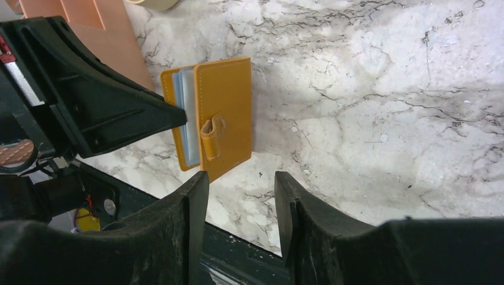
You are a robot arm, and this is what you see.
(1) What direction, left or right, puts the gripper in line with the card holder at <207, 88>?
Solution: left
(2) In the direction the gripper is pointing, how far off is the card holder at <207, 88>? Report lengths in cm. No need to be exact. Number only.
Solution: 8
